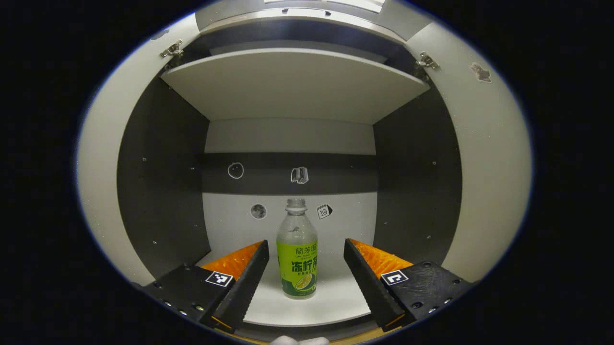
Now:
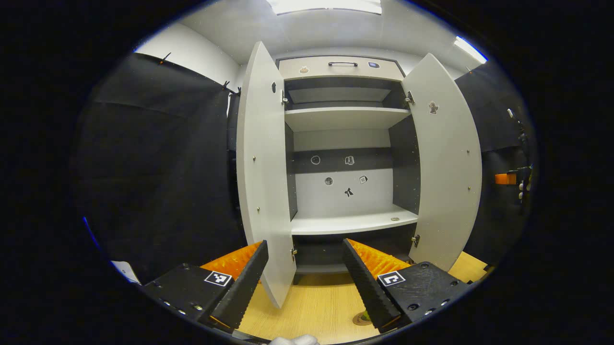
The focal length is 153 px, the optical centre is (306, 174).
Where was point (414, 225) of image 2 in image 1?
hidden
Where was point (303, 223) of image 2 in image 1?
hidden
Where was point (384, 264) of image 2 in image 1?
on the gripper
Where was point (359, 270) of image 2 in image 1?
on the gripper
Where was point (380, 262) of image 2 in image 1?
on the gripper
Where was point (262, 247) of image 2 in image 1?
on the gripper
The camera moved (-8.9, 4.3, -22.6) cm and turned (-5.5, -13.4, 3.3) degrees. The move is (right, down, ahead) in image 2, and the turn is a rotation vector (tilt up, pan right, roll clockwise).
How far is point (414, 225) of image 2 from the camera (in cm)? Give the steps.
Same point in image 1: hidden, so can't triangulate
Estimated depth ~ 43.7 cm
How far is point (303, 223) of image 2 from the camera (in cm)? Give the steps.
Same point in image 1: hidden, so can't triangulate
Estimated depth ~ 52.4 cm
